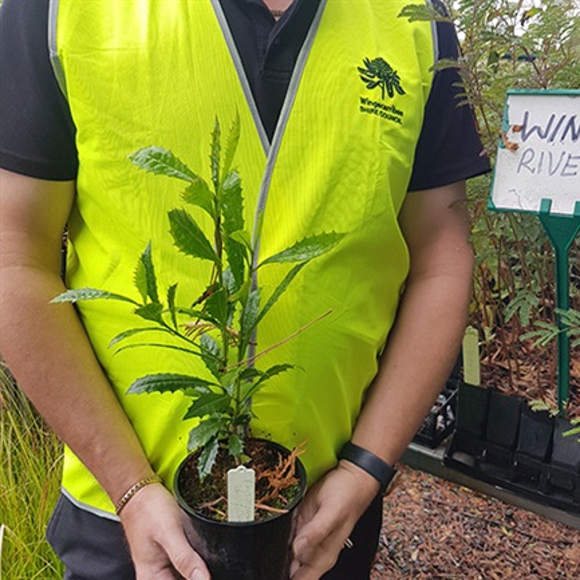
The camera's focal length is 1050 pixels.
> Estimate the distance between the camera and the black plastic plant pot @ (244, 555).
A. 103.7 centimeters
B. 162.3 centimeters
A. 103.7 centimeters
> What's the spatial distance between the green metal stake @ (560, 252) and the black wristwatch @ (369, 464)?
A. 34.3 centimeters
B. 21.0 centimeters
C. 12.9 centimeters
A. 34.3 centimeters
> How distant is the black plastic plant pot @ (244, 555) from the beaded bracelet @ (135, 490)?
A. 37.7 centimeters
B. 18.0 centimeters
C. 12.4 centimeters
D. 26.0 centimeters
B. 18.0 centimeters
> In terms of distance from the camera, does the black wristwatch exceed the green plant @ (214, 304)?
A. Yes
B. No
A. Yes
